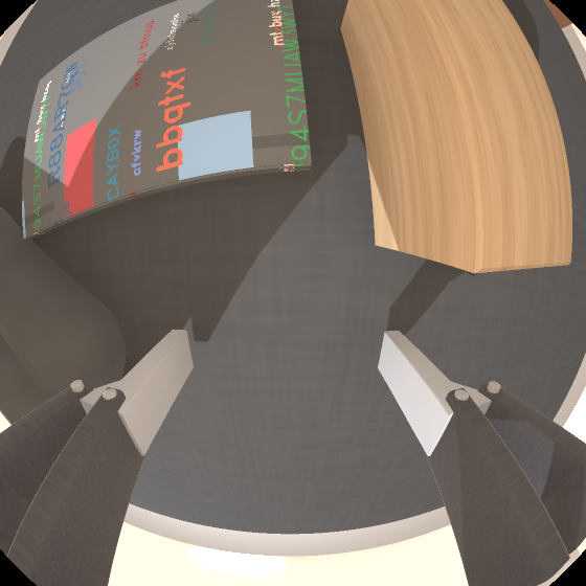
Operator: Which object, the point at 310,47 or the block at 456,137, has more distance to the camera? Format: JSON
Robot: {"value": "point at 310,47"}
Operator: Please determine whether the point at 354,111 is closer to the camera than the point at 410,329. Format: JSON
Robot: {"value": true}
Operator: i need the depth for the book at 166,109
Report lengths in cm. Format: JSON
Robot: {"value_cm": 7.4}
Operator: What's the range from the camera to the point at 378,418 in cm? Format: JSON
Robot: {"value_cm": 12.9}
Operator: What's the range from the camera to the point at 138,493 in cm? Format: JSON
Robot: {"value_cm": 16.9}
Operator: The point at 183,418: how much farther than the point at 279,223 in cm? Format: JSON
Robot: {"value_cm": 2.9}
Operator: what's the real distance the block at 456,137 to the book at 166,109
Report lengths in cm. Format: JSON
Robot: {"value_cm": 10.9}
